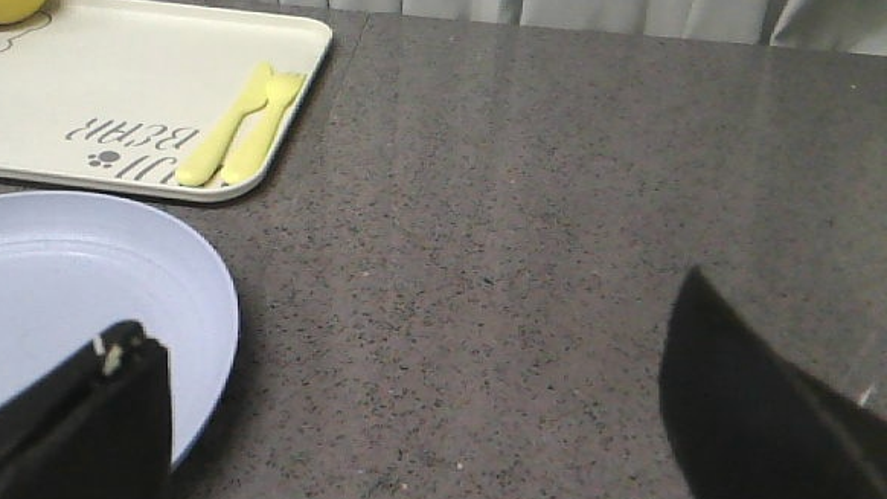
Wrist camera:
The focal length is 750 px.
The approach depth from the fingertips to the plate @ x=22, y=275 is about 24.7cm.
Aligning the TCP with the plate @ x=22, y=275 requires a shift to the left.
